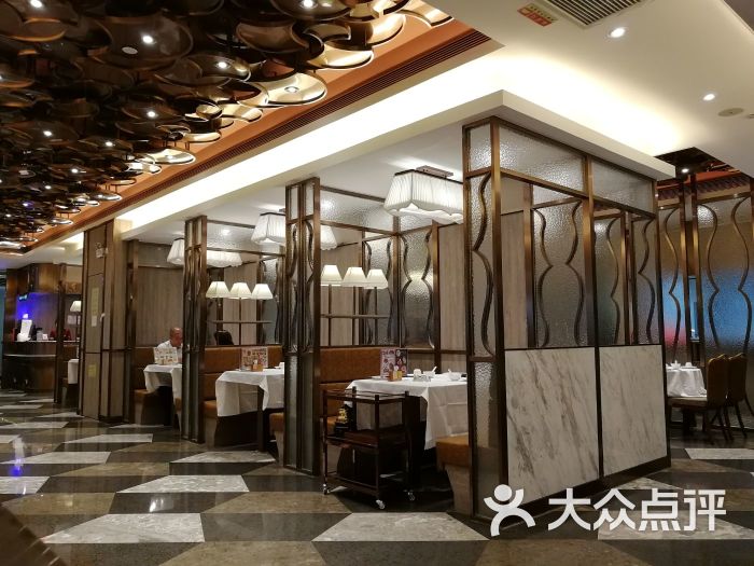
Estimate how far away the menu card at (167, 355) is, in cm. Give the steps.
Opposite edges: (153, 354), (181, 354)
Real span ≈ 36.9 cm
Span in the image = 181 - 153 = 28 px
Focal length ≈ 590 px
Depth = focal length * real span / span in the image = 590 * 36.9 / 28 = 777.5 cm
